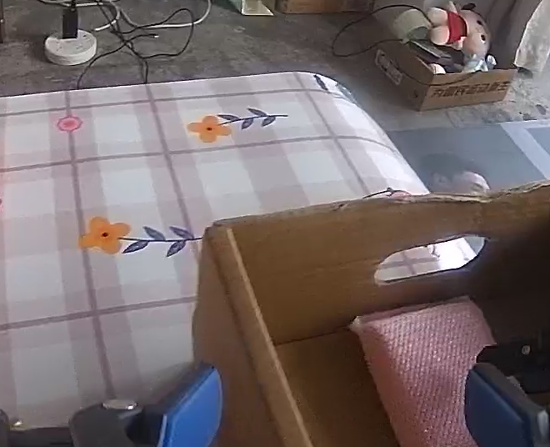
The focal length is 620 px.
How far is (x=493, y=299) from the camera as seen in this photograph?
0.420m

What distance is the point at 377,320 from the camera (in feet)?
1.201

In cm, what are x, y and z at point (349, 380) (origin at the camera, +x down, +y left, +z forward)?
(9.6, -4.4, 36.8)

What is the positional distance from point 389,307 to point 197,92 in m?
0.280

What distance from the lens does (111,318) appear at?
374 mm

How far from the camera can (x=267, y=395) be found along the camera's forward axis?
0.748 ft

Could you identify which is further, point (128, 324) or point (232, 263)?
point (128, 324)

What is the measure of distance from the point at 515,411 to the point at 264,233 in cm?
20.2

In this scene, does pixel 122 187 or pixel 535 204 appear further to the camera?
pixel 122 187

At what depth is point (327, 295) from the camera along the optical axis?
1.157 ft

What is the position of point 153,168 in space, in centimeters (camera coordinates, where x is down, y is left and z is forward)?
(-4.2, 9.5, 47.6)

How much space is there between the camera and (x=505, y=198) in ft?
1.133

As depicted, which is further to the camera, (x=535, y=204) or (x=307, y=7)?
(x=307, y=7)

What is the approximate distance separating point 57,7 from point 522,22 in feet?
4.159

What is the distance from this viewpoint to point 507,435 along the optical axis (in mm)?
101

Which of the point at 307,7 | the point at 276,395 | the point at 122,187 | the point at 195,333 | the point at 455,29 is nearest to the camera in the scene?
the point at 276,395

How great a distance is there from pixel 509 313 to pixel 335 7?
57.82 inches

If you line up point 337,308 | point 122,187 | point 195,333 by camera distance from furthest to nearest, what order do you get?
point 122,187 → point 337,308 → point 195,333

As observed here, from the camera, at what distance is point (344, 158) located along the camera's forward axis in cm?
52.0

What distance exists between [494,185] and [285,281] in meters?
0.369

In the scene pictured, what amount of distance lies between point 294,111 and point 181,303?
237 millimetres

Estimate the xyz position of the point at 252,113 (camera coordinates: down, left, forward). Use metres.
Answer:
(-0.096, 0.020, 0.542)

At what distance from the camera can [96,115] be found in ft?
1.673
